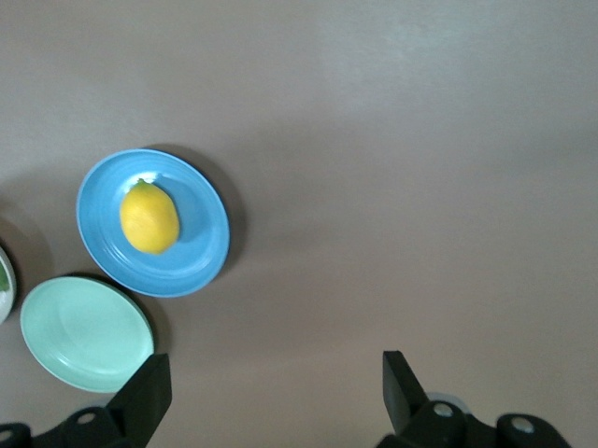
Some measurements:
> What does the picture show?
A robot gripper's black fingers are over a plain grey-beige surface with a few round plates, one of them blue and holding a yellow lemon.
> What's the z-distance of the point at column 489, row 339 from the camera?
Approximately 489 millimetres.
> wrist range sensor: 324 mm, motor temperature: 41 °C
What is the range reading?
The wrist range sensor reads 324 mm.
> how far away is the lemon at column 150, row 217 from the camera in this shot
Its depth is about 410 millimetres.
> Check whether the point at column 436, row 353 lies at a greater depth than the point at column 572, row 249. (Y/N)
Y.
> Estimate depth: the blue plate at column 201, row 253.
Close to 475 millimetres.
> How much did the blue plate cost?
The photo can't tell me what it cost.
